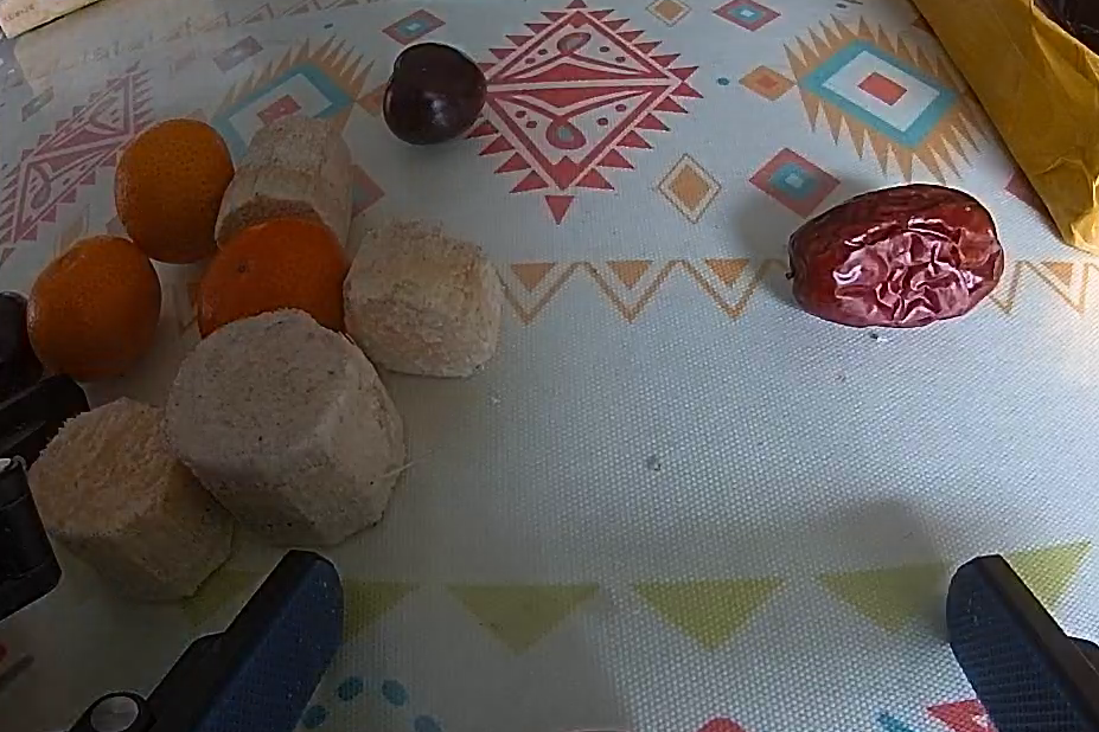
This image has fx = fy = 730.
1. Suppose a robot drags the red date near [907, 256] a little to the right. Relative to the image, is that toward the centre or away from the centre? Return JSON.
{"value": "away from the centre"}
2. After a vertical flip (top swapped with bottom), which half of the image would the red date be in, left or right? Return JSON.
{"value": "right"}
